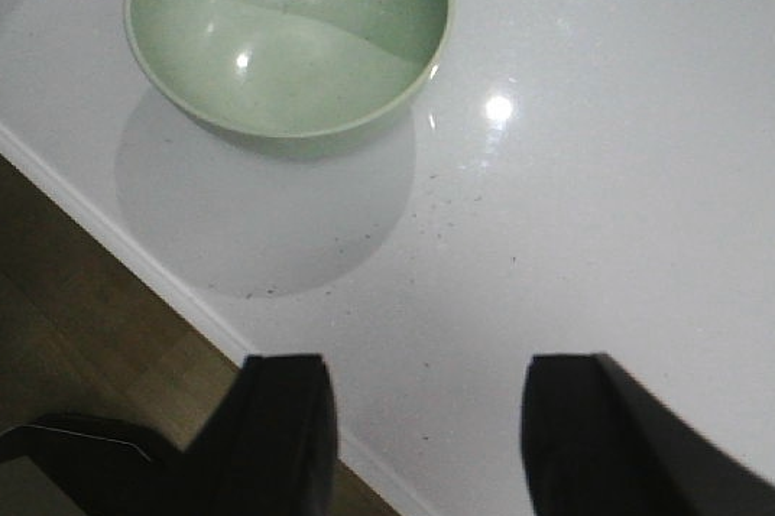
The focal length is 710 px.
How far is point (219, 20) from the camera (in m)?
0.33
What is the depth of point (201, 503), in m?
0.08
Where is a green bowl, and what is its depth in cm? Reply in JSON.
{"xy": [287, 9], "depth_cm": 34.6}
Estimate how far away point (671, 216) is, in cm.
33.0
